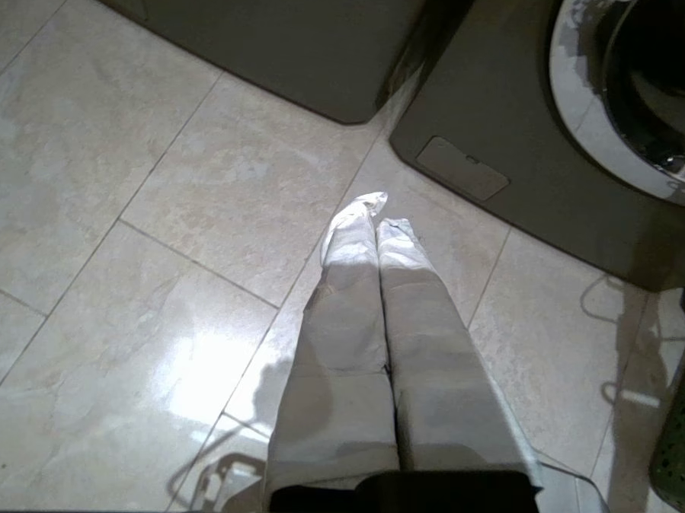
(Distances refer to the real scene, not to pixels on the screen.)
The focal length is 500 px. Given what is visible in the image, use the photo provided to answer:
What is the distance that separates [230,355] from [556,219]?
0.687 meters

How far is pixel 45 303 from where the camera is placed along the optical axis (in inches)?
34.76

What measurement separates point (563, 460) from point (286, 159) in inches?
32.25

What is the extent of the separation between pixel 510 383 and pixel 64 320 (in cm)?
85.7

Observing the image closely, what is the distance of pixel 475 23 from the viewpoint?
2.265 ft

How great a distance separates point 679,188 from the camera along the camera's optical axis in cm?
77.2

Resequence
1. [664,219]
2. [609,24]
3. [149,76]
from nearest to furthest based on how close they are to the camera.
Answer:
[609,24]
[664,219]
[149,76]

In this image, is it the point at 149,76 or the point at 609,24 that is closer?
the point at 609,24

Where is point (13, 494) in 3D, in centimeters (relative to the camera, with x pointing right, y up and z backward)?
(-55.2, -39.9, -80.2)

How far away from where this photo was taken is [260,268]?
3.177 ft

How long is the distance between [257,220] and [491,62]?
1.683 ft

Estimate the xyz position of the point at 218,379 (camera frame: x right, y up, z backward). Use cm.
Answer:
(-23.2, -22.7, -90.4)

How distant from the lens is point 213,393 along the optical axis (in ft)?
2.940

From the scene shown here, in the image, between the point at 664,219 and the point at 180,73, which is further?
the point at 180,73

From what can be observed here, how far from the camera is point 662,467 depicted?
3.190 ft

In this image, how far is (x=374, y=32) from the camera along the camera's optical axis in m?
0.778

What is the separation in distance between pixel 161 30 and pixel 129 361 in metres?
0.667

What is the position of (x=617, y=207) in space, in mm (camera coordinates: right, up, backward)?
(481, 86, -883)

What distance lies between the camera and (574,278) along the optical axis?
1090mm

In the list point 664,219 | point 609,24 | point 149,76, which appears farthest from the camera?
point 149,76

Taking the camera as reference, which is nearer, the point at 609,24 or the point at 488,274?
the point at 609,24

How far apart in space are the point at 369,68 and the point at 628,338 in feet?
2.582

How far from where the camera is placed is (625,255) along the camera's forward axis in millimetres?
1008
